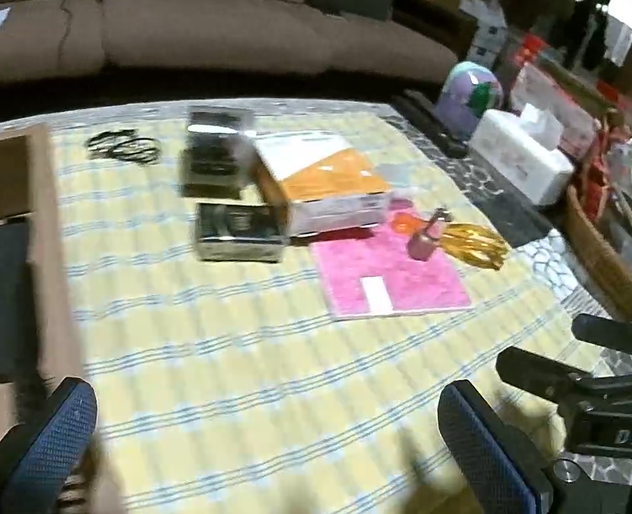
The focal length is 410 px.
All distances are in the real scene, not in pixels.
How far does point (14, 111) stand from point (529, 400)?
1.11m

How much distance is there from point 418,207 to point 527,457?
43.9 centimetres

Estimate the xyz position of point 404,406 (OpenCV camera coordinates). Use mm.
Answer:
(69, 112, 292)

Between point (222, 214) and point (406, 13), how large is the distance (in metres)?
1.66

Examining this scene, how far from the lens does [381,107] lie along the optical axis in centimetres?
71.7

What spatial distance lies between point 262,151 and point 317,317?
18.5 cm

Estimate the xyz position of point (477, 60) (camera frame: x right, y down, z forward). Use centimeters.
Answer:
(87.6, -102.4, 186.9)

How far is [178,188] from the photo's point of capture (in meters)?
0.39

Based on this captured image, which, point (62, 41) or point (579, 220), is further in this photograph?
point (62, 41)

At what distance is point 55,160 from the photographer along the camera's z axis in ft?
1.20

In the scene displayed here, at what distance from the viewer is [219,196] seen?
40.0 centimetres

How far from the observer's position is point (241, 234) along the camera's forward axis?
33.4 centimetres

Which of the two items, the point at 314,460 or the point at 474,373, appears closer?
the point at 314,460

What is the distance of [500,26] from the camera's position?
177.2cm

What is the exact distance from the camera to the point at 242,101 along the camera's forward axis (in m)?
0.58

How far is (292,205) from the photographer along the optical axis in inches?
13.50

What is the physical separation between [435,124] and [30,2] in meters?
1.20

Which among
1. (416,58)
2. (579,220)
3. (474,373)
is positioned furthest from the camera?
(416,58)

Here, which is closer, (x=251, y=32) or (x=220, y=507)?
(x=220, y=507)

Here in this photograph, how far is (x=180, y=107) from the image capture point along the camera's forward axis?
1.699ft

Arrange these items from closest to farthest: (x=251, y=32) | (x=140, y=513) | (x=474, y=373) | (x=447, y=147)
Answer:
(x=140, y=513), (x=474, y=373), (x=447, y=147), (x=251, y=32)

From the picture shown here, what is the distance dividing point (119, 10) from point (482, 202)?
0.99 m

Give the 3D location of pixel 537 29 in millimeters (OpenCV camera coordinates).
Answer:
(1426, -1399, 1994)
